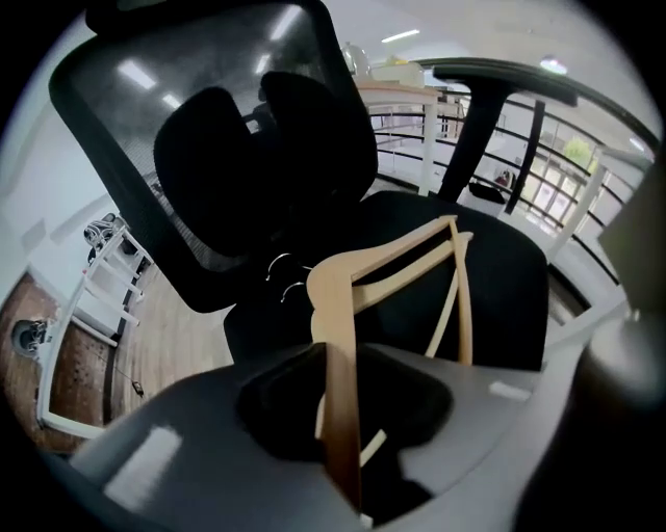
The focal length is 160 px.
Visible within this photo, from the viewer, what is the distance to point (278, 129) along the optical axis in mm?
183

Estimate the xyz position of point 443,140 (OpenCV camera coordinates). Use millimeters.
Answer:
(764, -922, 841)

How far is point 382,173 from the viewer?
1388mm

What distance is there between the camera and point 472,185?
0.712m

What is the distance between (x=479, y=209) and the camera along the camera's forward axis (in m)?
0.648

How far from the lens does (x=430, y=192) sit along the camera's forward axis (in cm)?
108.6

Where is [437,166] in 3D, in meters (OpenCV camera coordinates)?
(0.788, -0.801, 1.021)

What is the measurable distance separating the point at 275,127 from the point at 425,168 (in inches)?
42.75

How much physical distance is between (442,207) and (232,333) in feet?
1.454

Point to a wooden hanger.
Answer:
(337,342)

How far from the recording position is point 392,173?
4.355 feet

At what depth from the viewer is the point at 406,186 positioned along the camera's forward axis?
1.258m

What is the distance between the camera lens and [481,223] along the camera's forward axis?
0.230 metres
